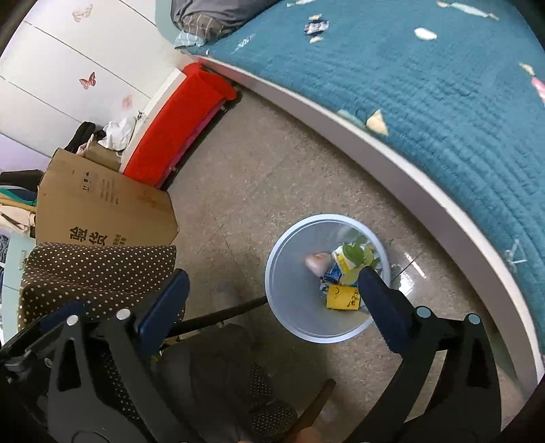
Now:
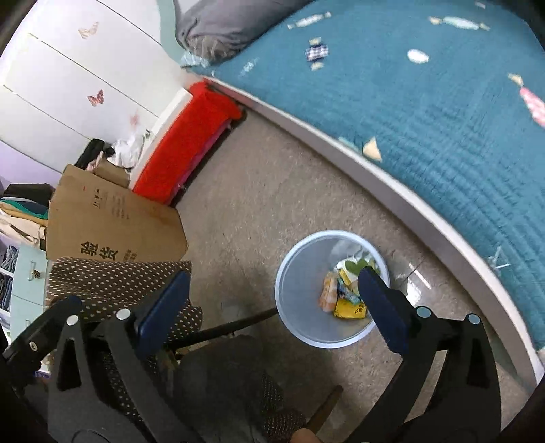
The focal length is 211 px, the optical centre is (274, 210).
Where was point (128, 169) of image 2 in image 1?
[119, 152]
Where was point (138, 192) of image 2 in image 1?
[128, 175]
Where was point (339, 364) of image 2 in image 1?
[331, 357]
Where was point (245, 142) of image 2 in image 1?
[239, 123]
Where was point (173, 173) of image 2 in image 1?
[165, 155]
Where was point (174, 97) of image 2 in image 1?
[168, 78]
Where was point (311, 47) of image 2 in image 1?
[311, 22]
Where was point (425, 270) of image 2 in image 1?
[424, 261]
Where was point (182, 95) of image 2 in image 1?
[176, 75]
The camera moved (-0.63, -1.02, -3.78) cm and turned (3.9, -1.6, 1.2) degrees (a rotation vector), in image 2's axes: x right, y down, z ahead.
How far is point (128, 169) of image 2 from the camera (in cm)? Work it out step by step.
Same point in image 1: (119, 152)
Lens distortion: too large to triangulate
Depth by eye ≈ 112.0 cm
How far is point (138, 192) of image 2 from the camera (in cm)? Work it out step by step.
Same point in image 1: (128, 175)
Lens distortion: too large to triangulate
Depth by eye ≈ 111.2 cm
